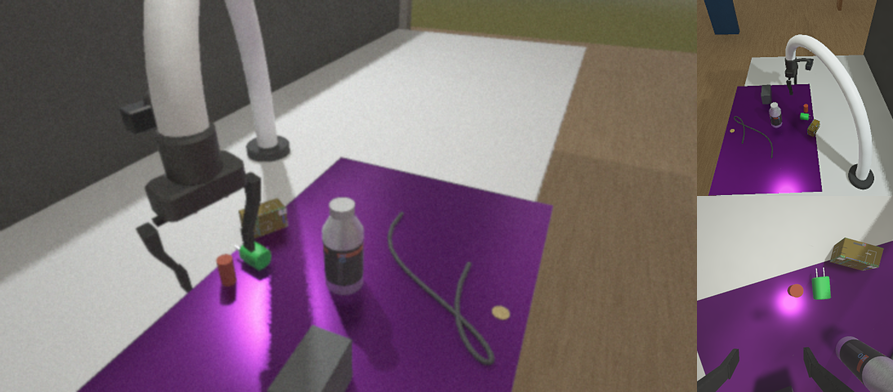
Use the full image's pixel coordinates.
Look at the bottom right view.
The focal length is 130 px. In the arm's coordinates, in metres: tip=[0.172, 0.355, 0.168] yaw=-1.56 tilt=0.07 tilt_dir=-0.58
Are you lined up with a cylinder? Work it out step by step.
Cylinder: at (795, 290)
Spot straight below the gripper: (772, 328)
Offset right in the picture ≈ 0.039 m
Offset up in the picture ≈ 0.071 m
Picture right, in the arm's axes = (cos(yaw), sin(yaw)) = (cos(-1.56), sin(-1.56)) = (0.011, -1.000)
Picture up, in the arm's axes = (-sin(yaw), cos(yaw)) = (1.000, 0.011)
Move = offset right · picture right + offset up · picture up = 0.039 · (0.011, -1.000) + 0.071 · (1.000, 0.011) = (0.071, -0.038) m
New position = tip + move = (0.172, 0.355) + (0.071, -0.038) = (0.243, 0.317) m
Distance to move = √(0.071² + (-0.038)²) = 0.081 m
Lined up (within 0.02 m)? 0.081 ≥ 0.02, so no
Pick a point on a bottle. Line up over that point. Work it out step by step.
Bottle: at (872, 366)
Spot straight below the gripper: (772, 328)
Offset right in the picture ≈ 0.128 m
Offset up in the picture ≈ -0.027 m
Picture right, in the arm's axes = (cos(yaw), sin(yaw)) = (cos(-1.56), sin(-1.56)) = (0.011, -1.000)
Picture up, in the arm's axes = (-sin(yaw), cos(yaw)) = (1.000, 0.011)
Move = offset right · picture right + offset up · picture up = 0.128 · (0.011, -1.000) + (-0.027) · (1.000, 0.011) = (-0.026, -0.128) m
New position = tip + move = (0.172, 0.355) + (-0.026, -0.128) = (0.146, 0.227) m
Distance to move = √((-0.026)² + (-0.128)²) = 0.131 m
Lined up already (within 0.02 m)? 0.131 ≥ 0.02, so no
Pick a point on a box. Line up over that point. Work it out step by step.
Box: at (856, 254)
Spot straight below the gripper: (772, 328)
Offset right in the picture ≈ 0.136 m
Offset up in the picture ≈ 0.125 m
Picture right, in the arm's axes = (cos(yaw), sin(yaw)) = (cos(-1.56), sin(-1.56)) = (0.011, -1.000)
Picture up, in the arm's axes = (-sin(yaw), cos(yaw)) = (1.000, 0.011)
Move = offset right · picture right + offset up · picture up = 0.136 · (0.011, -1.000) + 0.125 · (1.000, 0.011) = (0.126, -0.135) m
New position = tip + move = (0.172, 0.355) + (0.126, -0.135) = (0.298, 0.220) m
Distance to move = √(0.126² + (-0.135)²) = 0.185 m
Lined up already (within 0.02 m)? 0.185 ≥ 0.02, so no
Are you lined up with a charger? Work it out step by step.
Charger: at (821, 286)
Spot straight below the gripper: (772, 328)
Offset right in the picture ≈ 0.084 m
Offset up in the picture ≈ 0.076 m
Picture right, in the arm's axes = (cos(yaw), sin(yaw)) = (cos(-1.56), sin(-1.56)) = (0.011, -1.000)
Picture up, in the arm's axes = (-sin(yaw), cos(yaw)) = (1.000, 0.011)
Move = offset right · picture right + offset up · picture up = 0.084 · (0.011, -1.000) + 0.076 · (1.000, 0.011) = (0.077, -0.083) m
New position = tip + move = (0.172, 0.355) + (0.077, -0.083) = (0.249, 0.272) m
Distance to move = √(0.077² + (-0.083)²) = 0.113 m
Lined up (within 0.02 m)? 0.113 ≥ 0.02, so no
